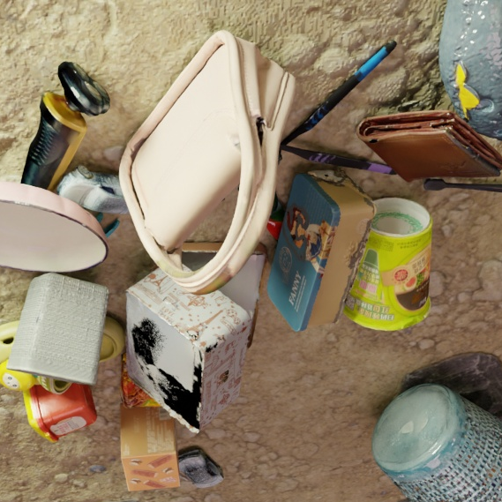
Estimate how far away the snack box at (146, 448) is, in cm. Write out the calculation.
Edges: (144, 407), (152, 489)
Physical span parallel to the image plane ~ 12.0 cm
Apparent span = sqrt((152 - 144)**2 + (489 - 407)**2) = 82 px
Focal length ~ 810 px
Distance = focal length * physical span / apparent span = 810 * 12.0 / 82 = 118.5 cm
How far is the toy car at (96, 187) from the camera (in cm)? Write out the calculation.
Edges: (56, 189), (127, 207)
Physical span parallel to the image plane ~ 7.6 cm
Apparent span = sqrt((127 - 56)**2 + (207 - 189)**2) = 73 px
Distance = focal length * physical span / apparent span = 810 * 7.6 / 73 = 84.3 cm
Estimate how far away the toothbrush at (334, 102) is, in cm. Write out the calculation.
Edges: (390, 41), (390, 174)
Physical span parallel to the image plane ~ 13.5 cm
Apparent span = 174 - 41 = 133 px
Distance = focal length * physical span / apparent span = 810 * 13.5 / 133 = 82.2 cm
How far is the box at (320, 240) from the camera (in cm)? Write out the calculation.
Edges: (339, 170), (298, 331)
Physical span parallel to the image plane ~ 18.5 cm
Apparent span = sqrt((339 - 298)**2 + (331 - 170)**2) = 166 px
Distance = focal length * physical span / apparent span = 810 * 18.5 / 166 = 90.3 cm
